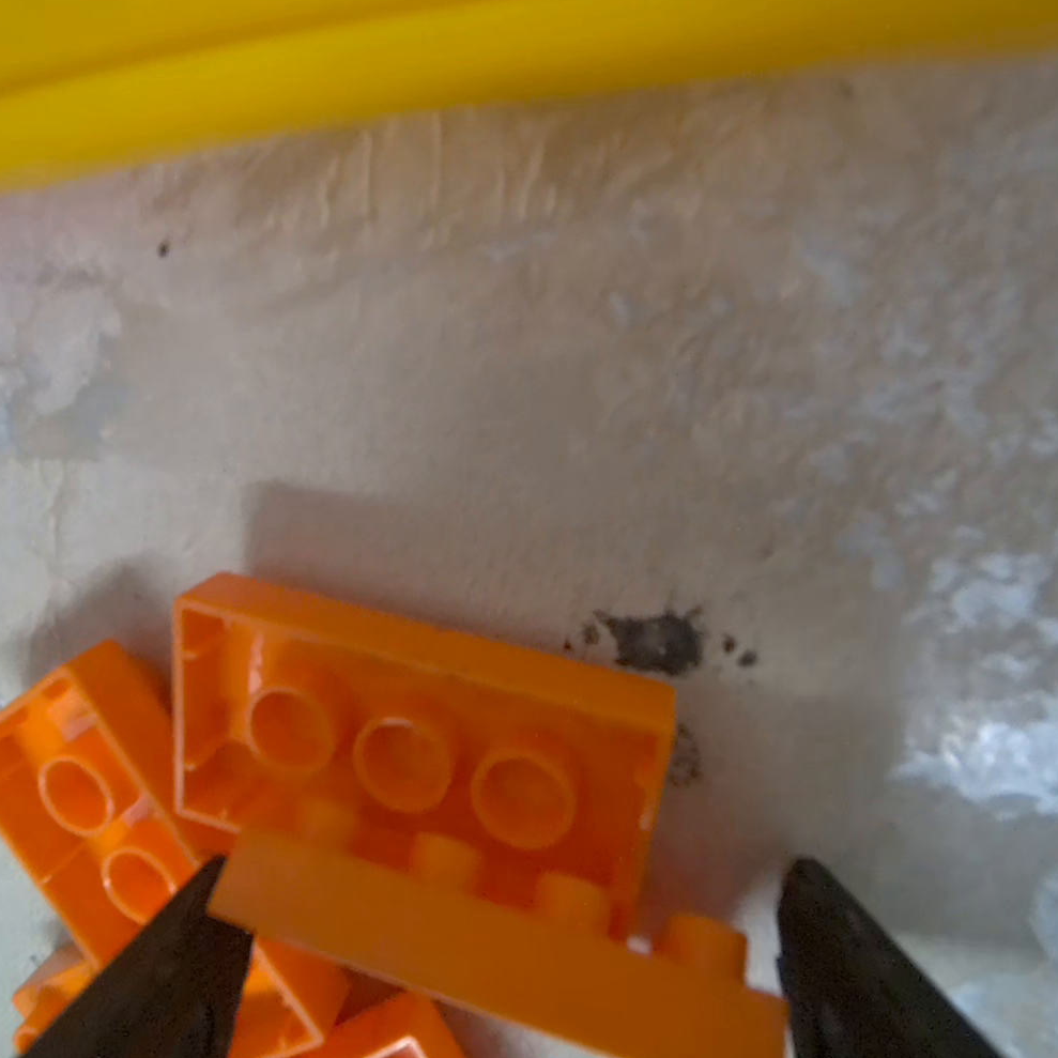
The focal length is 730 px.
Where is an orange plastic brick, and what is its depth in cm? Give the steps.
Pixel: (499, 748)
Opposite edges: (177, 694), (655, 813)
Apparent size = sqrt((655 - 177)^2 + (813 - 694)^2) = 493 px
Physical size: about 6.4 cm
Distance from the camera = focal length * physical size / apparent size = 730 * 6.4 / 493 = 9.5 cm
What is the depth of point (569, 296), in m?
0.086
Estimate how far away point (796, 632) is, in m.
0.089
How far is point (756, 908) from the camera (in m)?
0.100
